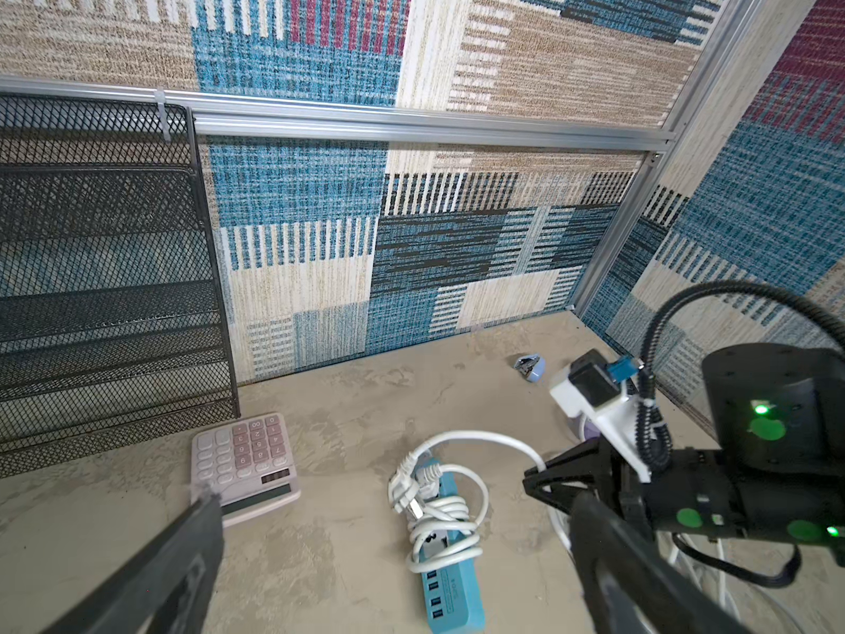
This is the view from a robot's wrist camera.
Determine if the end effector, advanced 0.2 meters along its pointing direction, would still be short of the strip near <450, 577>.
no

Relative to the TCP, is the strip near <450, 577> off to the right?
yes

To aim at the strip near <450, 577>, must I shift up or down in what my camera sees? Answer in a sentence.
For the fingers to point right at the strip near <450, 577>, the wrist-cam view says move down.

